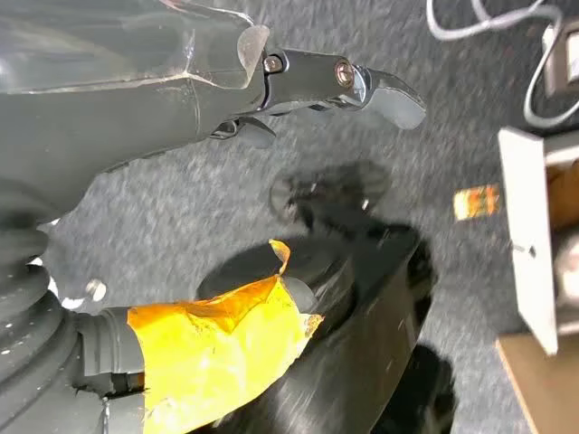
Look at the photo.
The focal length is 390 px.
how much further is the point at (464, 346) than the point at (460, 71) from the cam
Around 15.4 cm.

From where this photo was taken, how far away is the point at (448, 221)?
Around 65.8 cm.

depth of the point at (237, 174)
Around 69.9 cm.

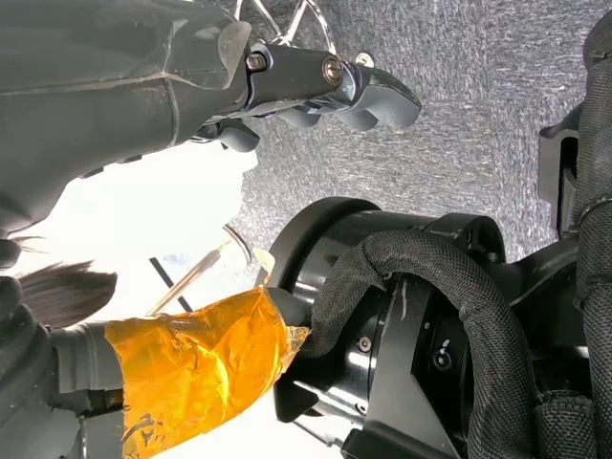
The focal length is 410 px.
how much further is the point at (332, 41) than the point at (428, 267) from the cam
Around 90.0 cm.

From where this photo was taken, how far away is the point at (605, 243)?
Around 11.5 cm.

depth of the point at (319, 182)
Around 141.7 cm.

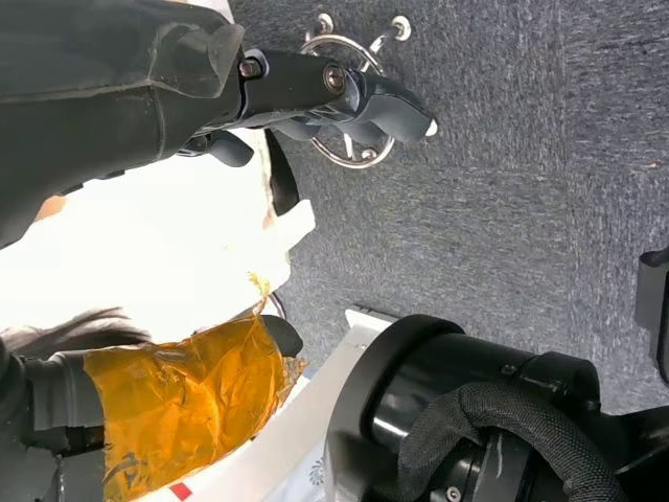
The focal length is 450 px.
how much further is the point at (546, 161) than the point at (661, 280) from the cam
Around 68.8 cm.

From where this photo was taken, how far away is the point at (367, 55)?
Around 103.3 cm.

depth of the point at (307, 304)
Around 189.5 cm.

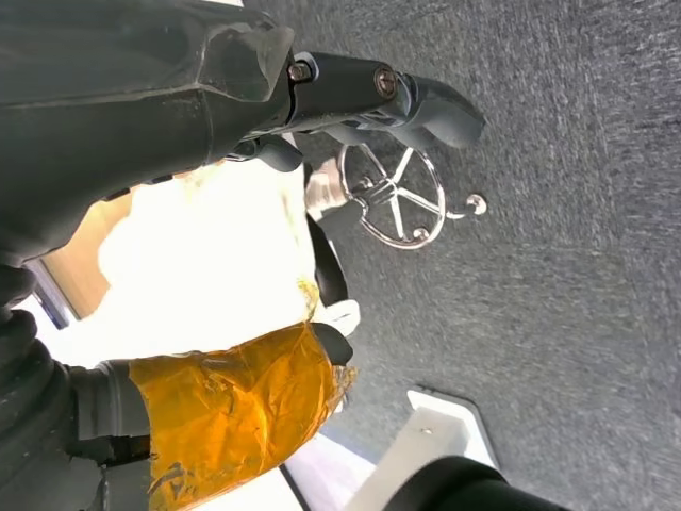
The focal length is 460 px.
From where this photo was taken, how far away is the point at (379, 438)?
Around 198.7 cm.

depth of the point at (626, 484)
Around 113.0 cm.

